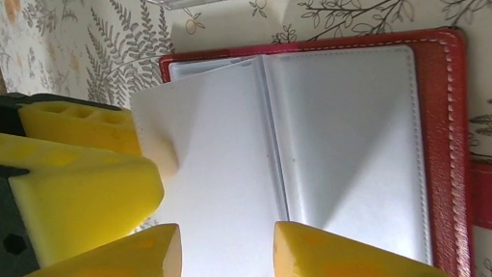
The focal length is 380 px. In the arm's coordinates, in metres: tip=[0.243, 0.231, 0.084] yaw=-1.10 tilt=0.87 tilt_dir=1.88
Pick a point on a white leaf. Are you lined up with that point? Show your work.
White leaf: pixel (211, 175)
Where the gripper would land if lowered straight down: (366, 157)
Error right in the picture: about -0.039 m
Error up in the picture: about -0.009 m
Picture right, in the arm's axes = (cos(yaw), sin(yaw)) = (cos(-1.10), sin(-1.10)) = (0.454, -0.891)
Picture up, in the arm's axes = (-sin(yaw), cos(yaw)) = (0.891, 0.454)
Move = error right * picture right + error up * picture up = -0.039 * (0.454, -0.891) + (-0.009) * (0.891, 0.454) = (-0.026, 0.031) m
Target = tip + move = (0.243, 0.231) + (-0.026, 0.031) = (0.217, 0.262) m
Length of the move = sqrt((-0.026)^2 + 0.031^2) = 0.040 m
Lined up (within 0.02 m)? 0.040 >= 0.02, so no
